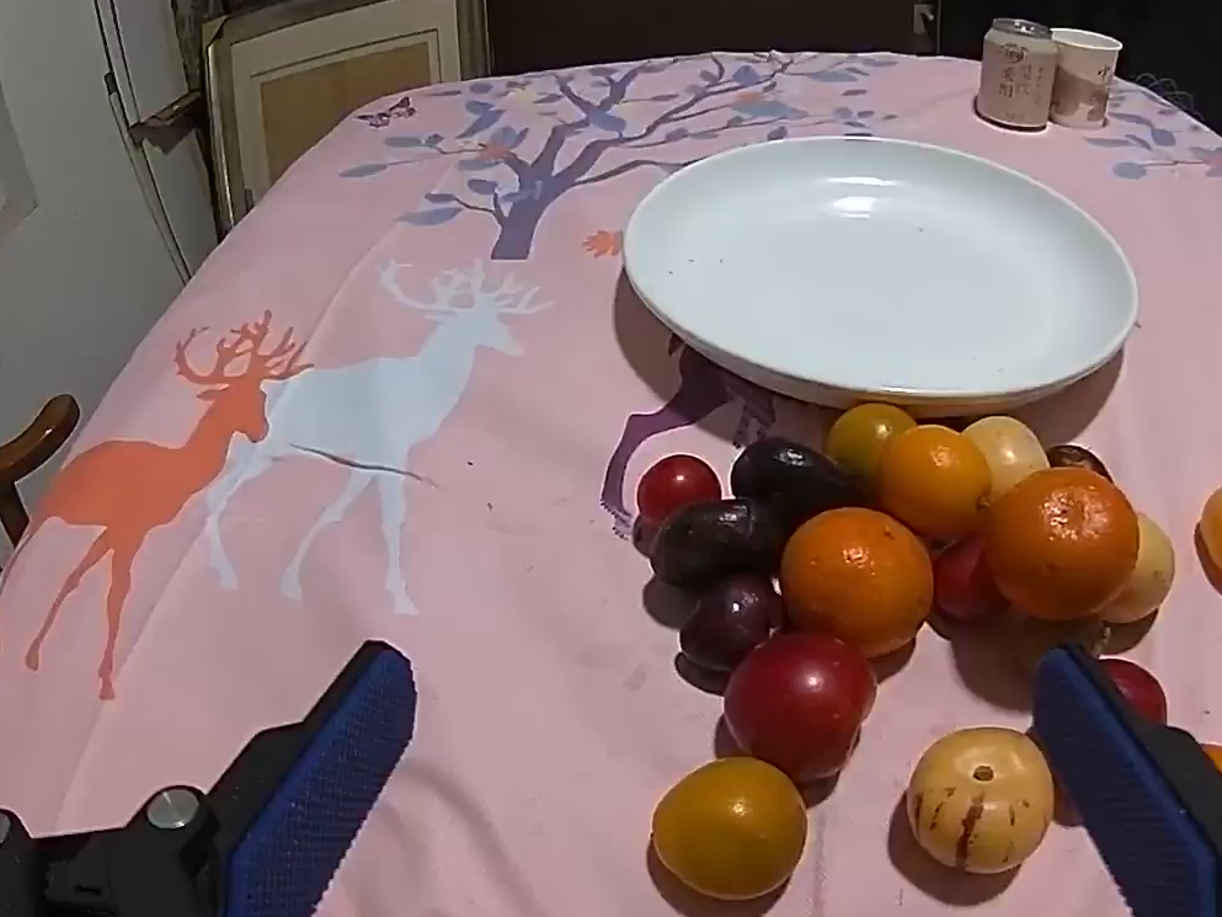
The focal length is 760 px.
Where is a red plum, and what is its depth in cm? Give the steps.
Position in the image: (802, 704)
Edge pixels: (738, 664), (858, 736)
Apparent size = √((858 − 738)² + (736 − 664)²) = 140 px
Real size ≈ 3.7 cm
Distance = focal length × real size / apparent size = 760 × 3.7 / 140 = 20.1 cm
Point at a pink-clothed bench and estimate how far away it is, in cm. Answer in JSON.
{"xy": [436, 614], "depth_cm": 23.9}
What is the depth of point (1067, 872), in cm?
16.9
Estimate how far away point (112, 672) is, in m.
0.20
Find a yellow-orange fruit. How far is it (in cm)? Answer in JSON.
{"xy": [727, 825], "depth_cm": 16.0}
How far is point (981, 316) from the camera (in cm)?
35.5
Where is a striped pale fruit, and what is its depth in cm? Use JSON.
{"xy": [981, 798], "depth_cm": 16.2}
